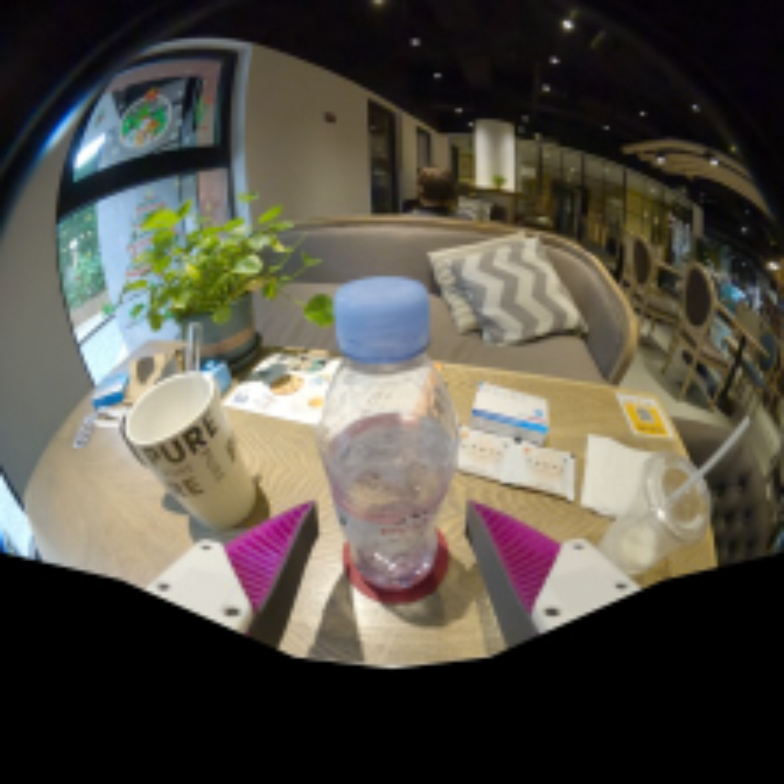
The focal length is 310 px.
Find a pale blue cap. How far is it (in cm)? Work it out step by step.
Location: (376, 320)
Opposite edges: (337, 320), (428, 320)
Apparent span = 428 - 337 = 91 px
Actual span ≈ 2.9 cm
Distance = focal length * actual span / apparent span = 310 * 2.9 / 91 = 9.9 cm
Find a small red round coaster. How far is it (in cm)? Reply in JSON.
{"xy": [421, 589], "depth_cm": 20.6}
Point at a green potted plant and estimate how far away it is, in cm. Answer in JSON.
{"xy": [211, 278], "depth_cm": 35.3}
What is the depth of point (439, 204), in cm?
131.8
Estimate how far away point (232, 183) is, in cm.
130.9
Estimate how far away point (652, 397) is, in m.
0.393
